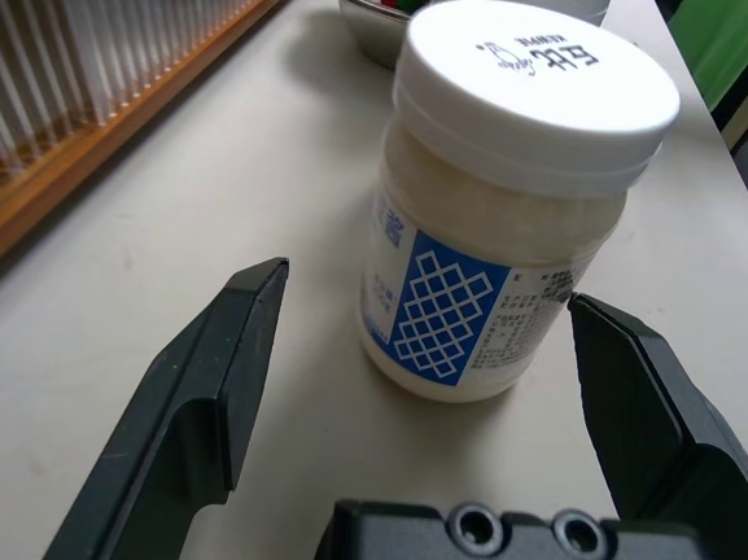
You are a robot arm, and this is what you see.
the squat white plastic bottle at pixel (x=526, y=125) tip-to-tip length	99 millimeters
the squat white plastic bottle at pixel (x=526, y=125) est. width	51 millimeters
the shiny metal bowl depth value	273 millimeters
